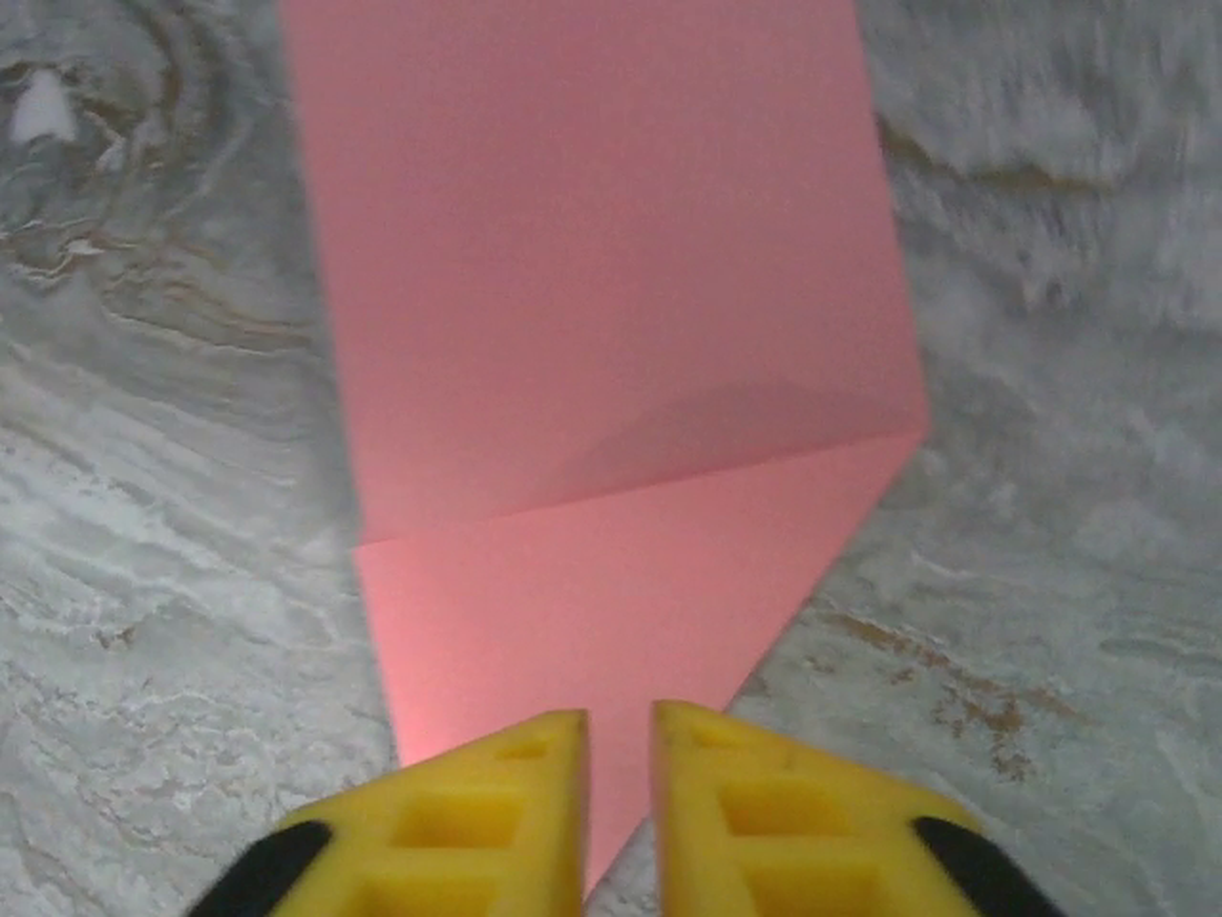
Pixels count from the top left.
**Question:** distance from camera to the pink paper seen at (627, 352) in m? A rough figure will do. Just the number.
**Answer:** 0.13

